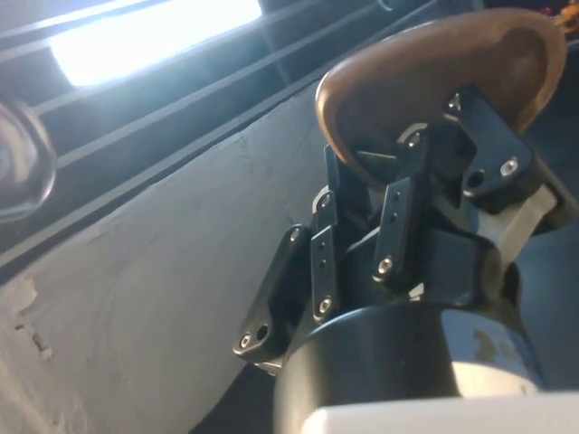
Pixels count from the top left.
distance from camera to point <185, 34> (meters) = 2.2
camera range to point <231, 357> (meters) = 2.0
viewer distance to point <272, 153> (meters) = 2.4
point <233, 193> or point <67, 103> in front = point <67, 103>
3D dist point <239, 53> to point <231, 357> (meters) = 1.3
